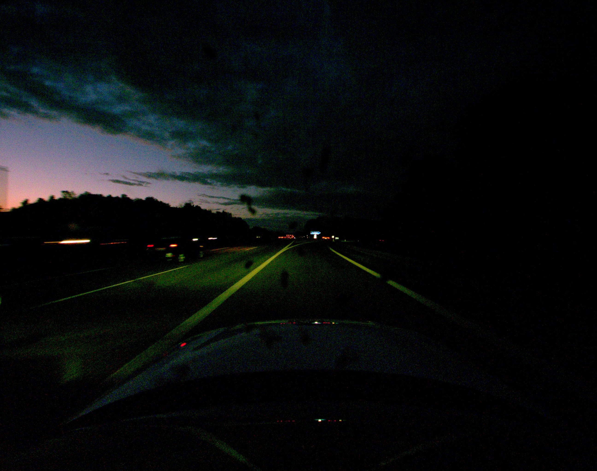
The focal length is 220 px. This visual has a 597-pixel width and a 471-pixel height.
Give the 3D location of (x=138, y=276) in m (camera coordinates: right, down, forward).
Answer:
(-6.11, 1.56, 8.30)

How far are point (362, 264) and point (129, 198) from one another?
94.7 meters

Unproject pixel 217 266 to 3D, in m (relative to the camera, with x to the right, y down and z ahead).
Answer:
(-4.16, 1.55, 10.94)

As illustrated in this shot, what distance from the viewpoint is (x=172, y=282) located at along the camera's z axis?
23.9 feet

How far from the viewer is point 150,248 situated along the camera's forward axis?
10331mm

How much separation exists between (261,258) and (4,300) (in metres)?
10.3

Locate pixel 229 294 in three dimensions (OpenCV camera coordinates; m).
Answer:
(-1.87, 1.52, 5.71)

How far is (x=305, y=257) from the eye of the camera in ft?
49.0

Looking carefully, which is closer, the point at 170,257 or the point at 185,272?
the point at 185,272

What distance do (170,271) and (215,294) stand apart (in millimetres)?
5155

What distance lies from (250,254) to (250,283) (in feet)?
33.4

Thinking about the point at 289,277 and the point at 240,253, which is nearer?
the point at 289,277

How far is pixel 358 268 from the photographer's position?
1012 cm

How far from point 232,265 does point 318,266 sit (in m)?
4.31

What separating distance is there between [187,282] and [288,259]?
6.84 m

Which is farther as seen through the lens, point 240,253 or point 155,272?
point 240,253

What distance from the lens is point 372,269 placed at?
31.6 feet

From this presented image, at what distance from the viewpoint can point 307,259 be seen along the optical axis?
13098mm

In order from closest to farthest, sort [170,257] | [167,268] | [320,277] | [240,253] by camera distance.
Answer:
[320,277]
[167,268]
[170,257]
[240,253]

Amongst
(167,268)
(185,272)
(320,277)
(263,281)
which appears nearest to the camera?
(263,281)

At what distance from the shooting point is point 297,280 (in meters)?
7.31

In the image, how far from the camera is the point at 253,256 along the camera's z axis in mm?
15760

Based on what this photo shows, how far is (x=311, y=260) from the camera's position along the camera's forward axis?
1300cm
